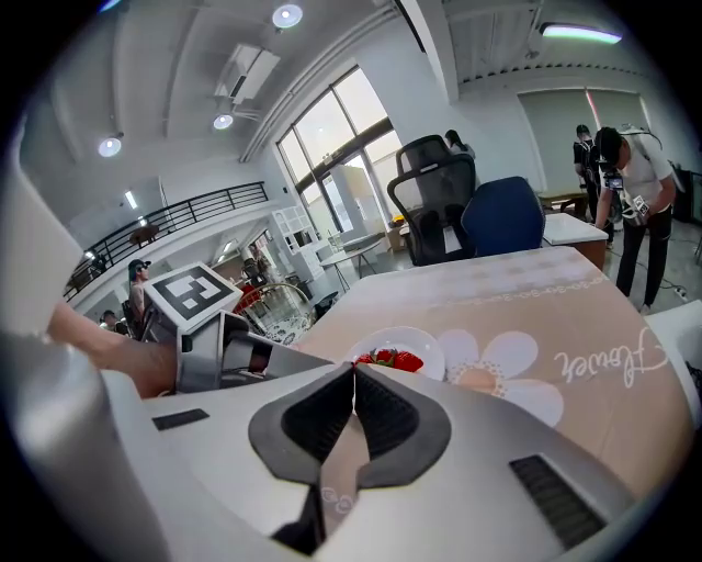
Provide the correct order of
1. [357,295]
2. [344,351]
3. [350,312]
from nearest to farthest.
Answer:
[344,351] → [350,312] → [357,295]

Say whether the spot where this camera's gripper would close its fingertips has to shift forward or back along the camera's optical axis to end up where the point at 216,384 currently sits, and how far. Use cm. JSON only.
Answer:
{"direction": "back", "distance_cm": 2.4}

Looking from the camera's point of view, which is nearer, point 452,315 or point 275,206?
point 452,315

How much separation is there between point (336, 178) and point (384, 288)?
2.92 m

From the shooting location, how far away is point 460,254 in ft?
2.95

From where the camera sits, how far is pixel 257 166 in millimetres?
4639

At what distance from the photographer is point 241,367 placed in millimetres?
107

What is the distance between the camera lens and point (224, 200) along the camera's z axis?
3927 millimetres

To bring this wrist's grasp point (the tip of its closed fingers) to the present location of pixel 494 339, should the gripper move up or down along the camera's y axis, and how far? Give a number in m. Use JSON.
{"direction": "down", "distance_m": 0.022}

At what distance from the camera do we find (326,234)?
505.9 centimetres

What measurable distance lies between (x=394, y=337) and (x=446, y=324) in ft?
0.29

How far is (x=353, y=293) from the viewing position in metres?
0.50

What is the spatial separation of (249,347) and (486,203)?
106.7 cm

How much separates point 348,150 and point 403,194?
12.050 ft

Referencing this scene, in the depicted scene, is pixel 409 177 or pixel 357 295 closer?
pixel 357 295

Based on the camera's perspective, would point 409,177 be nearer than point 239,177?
Yes

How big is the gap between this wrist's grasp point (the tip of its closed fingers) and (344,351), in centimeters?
19.1

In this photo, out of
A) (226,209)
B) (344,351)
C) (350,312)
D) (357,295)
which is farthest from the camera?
(226,209)

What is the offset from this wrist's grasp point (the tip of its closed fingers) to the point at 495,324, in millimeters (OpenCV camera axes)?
(209, 7, 84)

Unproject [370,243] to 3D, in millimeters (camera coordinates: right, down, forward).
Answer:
(122, -289, 1193)

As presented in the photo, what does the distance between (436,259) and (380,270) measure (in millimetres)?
1772

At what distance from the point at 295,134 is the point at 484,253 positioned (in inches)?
222.63

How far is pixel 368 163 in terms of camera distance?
132.08 inches

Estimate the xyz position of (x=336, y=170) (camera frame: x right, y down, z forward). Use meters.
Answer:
(-0.304, -1.960, 2.571)

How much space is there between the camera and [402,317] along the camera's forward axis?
30.6 centimetres

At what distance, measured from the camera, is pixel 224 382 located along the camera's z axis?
3.60 inches

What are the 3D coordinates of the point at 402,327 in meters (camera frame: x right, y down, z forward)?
(0.078, 0.073, 0.256)
